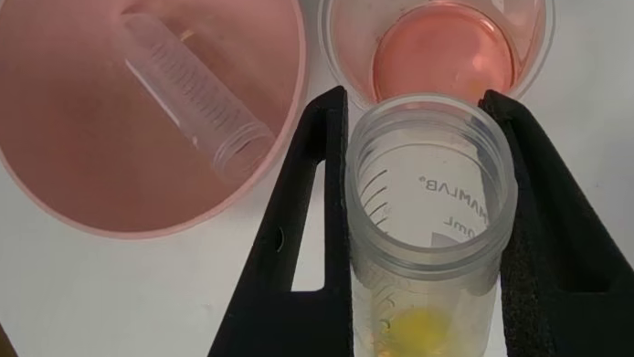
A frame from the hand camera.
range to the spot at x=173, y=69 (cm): 29
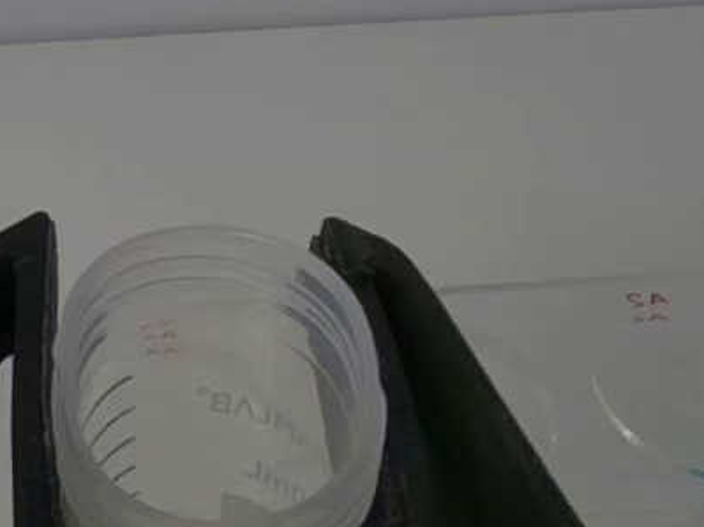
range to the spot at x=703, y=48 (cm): 37
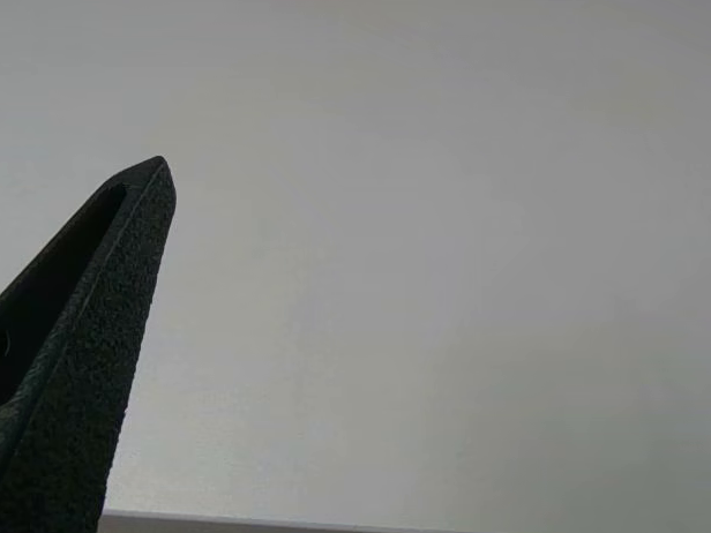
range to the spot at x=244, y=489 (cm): 22
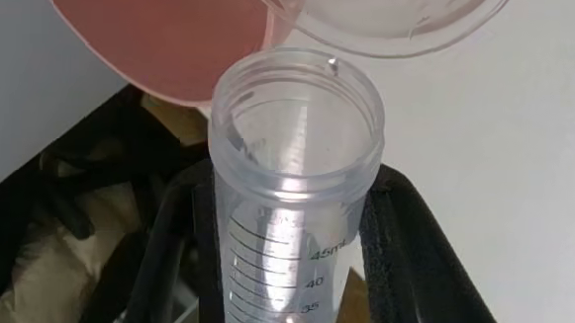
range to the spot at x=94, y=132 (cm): 106
